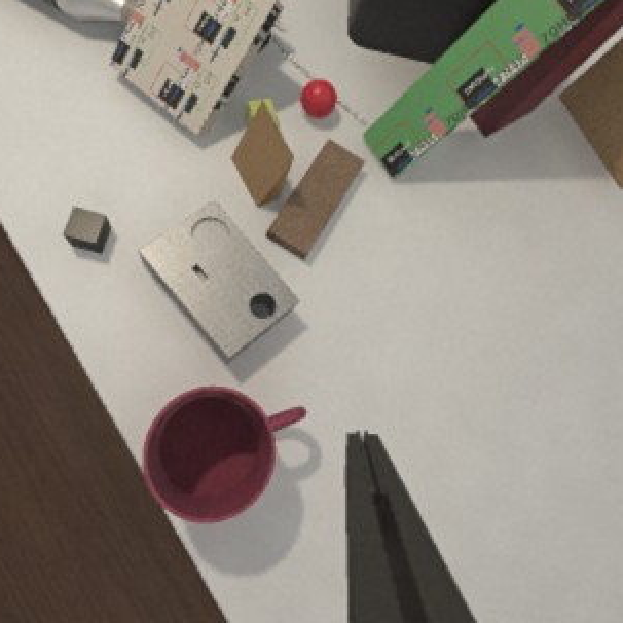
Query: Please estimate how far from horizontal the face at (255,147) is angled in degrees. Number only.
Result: 72
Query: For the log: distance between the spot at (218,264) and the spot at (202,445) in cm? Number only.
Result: 16.1
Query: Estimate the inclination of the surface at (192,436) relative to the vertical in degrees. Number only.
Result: 90
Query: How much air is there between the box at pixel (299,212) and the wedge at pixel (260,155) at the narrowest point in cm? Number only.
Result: 0.9
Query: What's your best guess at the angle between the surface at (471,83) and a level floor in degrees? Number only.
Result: 55
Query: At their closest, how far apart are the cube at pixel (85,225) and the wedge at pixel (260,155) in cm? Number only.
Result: 13.9
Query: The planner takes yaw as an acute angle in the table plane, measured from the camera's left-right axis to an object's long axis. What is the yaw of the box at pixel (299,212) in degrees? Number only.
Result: 60
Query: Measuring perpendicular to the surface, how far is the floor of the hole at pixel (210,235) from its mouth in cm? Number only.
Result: 0.4
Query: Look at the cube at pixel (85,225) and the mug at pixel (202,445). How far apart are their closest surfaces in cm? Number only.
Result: 15.8
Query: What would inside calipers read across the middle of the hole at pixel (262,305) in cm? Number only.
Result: 2.4
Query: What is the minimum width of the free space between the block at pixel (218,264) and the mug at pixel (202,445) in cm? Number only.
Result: 2.8
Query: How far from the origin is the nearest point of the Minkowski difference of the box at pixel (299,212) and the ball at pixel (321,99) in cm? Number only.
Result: 2.6
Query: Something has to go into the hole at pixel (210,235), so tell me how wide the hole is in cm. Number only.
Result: 3.5
